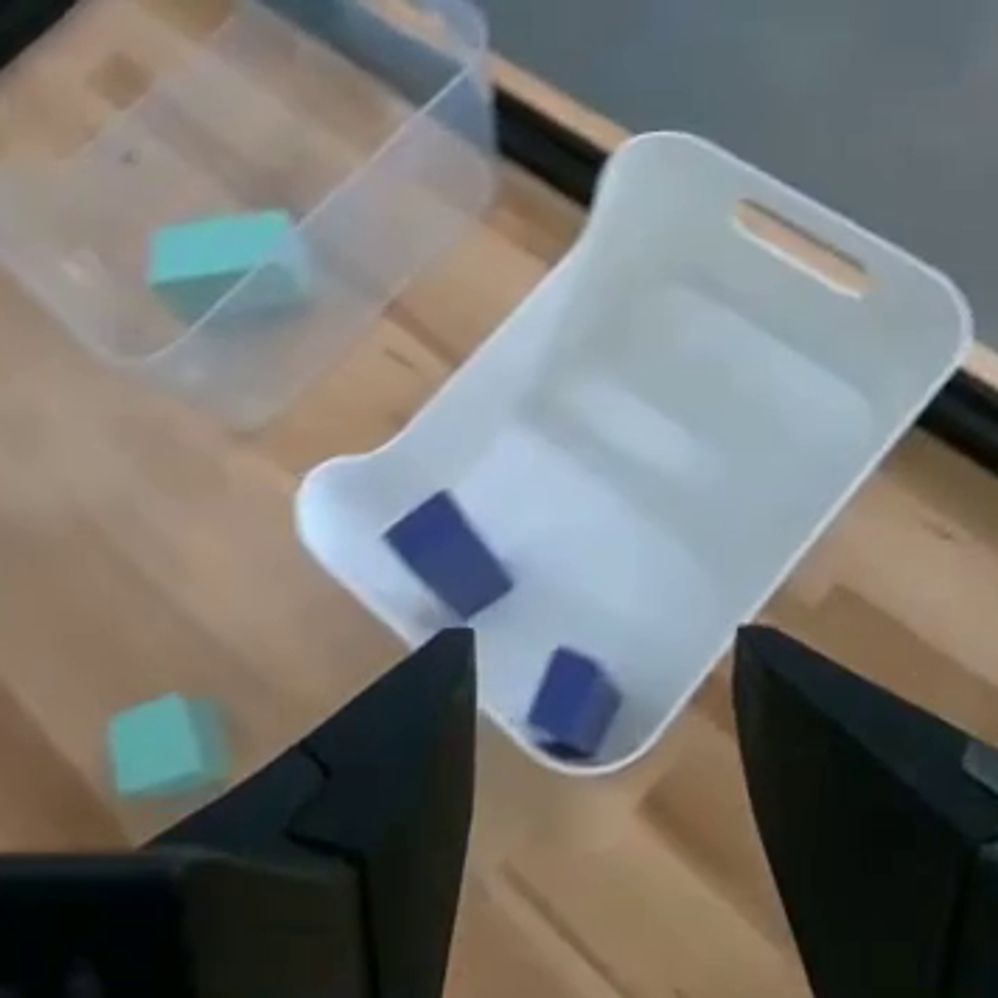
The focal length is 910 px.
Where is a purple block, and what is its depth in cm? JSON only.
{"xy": [435, 542], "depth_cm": 28.5}
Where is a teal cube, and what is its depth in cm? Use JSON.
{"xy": [166, 738], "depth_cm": 32.5}
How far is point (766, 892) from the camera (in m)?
0.306
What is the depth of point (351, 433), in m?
0.391
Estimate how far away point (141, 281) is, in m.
0.436
